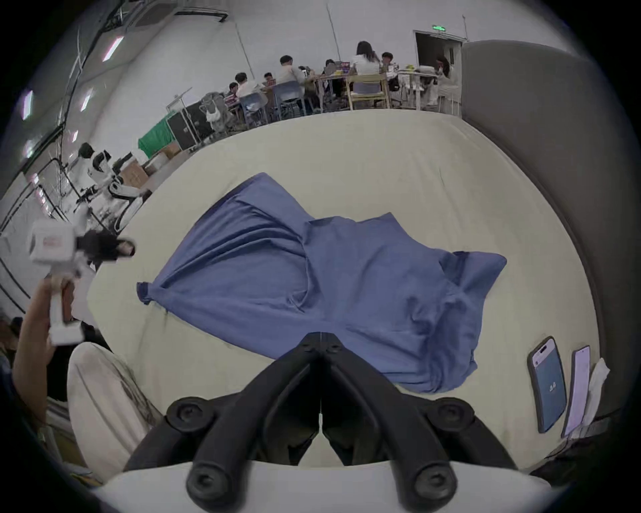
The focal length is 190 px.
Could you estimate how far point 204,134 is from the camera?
3870mm

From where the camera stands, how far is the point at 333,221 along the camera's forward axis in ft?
1.143

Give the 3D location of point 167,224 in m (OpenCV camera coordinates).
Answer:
(-0.551, -0.116, 0.533)

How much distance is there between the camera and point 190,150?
13.340ft

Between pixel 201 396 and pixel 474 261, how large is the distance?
462mm

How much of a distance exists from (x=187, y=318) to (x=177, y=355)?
0.241 ft

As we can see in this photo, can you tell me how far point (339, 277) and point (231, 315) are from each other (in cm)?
18.0

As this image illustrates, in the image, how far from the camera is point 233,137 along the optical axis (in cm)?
111.0

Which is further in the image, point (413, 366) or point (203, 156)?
point (203, 156)

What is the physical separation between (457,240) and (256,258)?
0.359m

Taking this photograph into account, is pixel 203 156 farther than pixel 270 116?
No

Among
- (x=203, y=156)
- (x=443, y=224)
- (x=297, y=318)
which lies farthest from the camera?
(x=203, y=156)

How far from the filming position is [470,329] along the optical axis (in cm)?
18.6

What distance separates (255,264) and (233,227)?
0.455 ft

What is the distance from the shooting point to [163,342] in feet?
0.869

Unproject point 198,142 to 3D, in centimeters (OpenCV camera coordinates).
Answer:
(-324.7, -303.4, 377.1)

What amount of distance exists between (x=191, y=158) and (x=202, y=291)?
1.456 meters

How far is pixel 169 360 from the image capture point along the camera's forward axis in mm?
242

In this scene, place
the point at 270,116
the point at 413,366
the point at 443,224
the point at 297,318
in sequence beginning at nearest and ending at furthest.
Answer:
the point at 413,366
the point at 297,318
the point at 443,224
the point at 270,116

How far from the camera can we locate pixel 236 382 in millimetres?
212

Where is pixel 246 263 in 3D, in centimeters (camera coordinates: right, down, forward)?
(-13.6, 1.1, 33.2)

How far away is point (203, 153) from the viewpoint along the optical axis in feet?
3.583

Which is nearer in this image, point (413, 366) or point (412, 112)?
point (413, 366)
